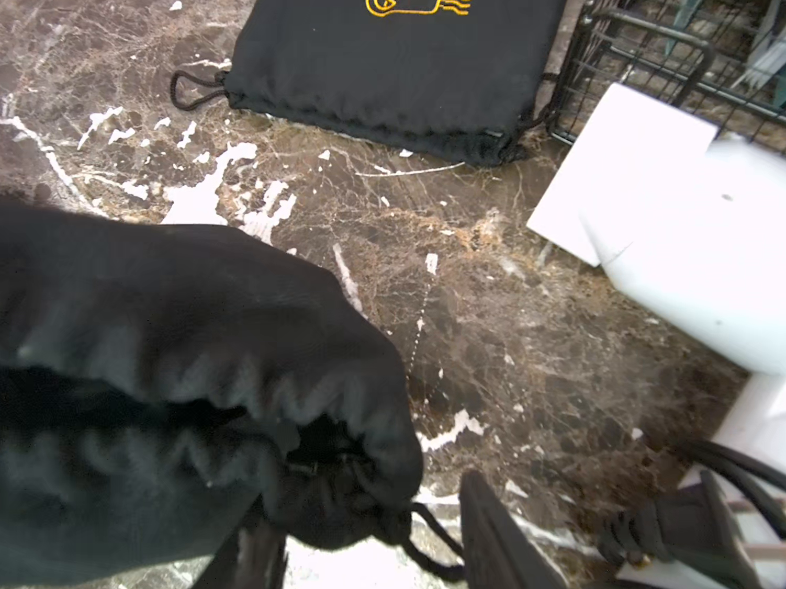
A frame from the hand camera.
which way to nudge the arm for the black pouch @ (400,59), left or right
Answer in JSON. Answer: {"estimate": "right"}
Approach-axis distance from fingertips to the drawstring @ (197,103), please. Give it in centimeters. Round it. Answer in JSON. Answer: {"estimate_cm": 22}
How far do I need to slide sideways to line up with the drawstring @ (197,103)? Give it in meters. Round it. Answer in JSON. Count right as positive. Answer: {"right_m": -0.13}
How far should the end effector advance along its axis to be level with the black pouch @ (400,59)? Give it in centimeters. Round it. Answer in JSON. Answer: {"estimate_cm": 20}
